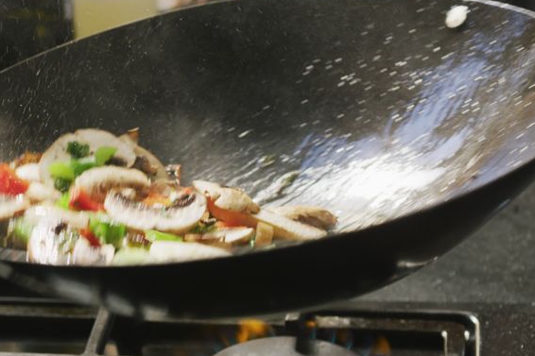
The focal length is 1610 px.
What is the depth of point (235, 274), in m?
0.645
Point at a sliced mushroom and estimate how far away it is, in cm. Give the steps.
Location: (158, 211)
Edges: (104, 207), (206, 210)
Span in pixels = sqrt((206 - 104)^2 + (210 - 207)^2) = 102 px
Actual span ≈ 4.9 cm
Distance from the camera = focal length * actual span / span in pixels = 1610 * 4.9 / 102 = 77.3 cm
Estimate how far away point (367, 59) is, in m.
0.835
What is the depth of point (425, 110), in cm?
82.0
